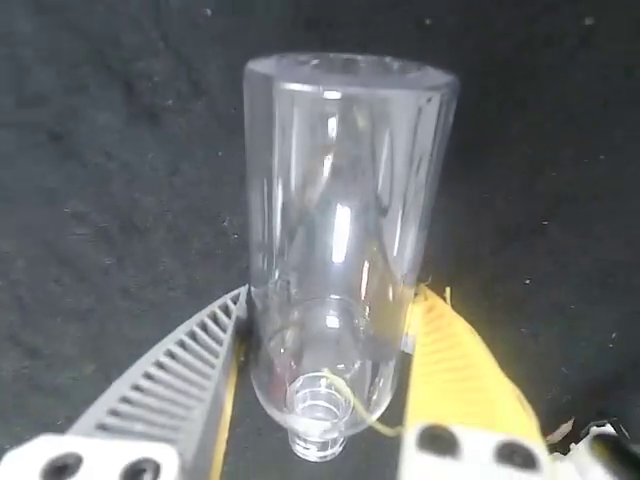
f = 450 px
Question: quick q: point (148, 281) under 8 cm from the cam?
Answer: No.

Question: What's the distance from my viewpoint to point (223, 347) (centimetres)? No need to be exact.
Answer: 11 cm.

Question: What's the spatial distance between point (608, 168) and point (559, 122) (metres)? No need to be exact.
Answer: 0.03 m.

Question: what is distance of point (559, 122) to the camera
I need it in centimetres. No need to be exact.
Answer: 15 cm.

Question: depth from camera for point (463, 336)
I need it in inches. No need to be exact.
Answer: 4 in.

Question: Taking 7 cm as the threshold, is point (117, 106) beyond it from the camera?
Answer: Yes.

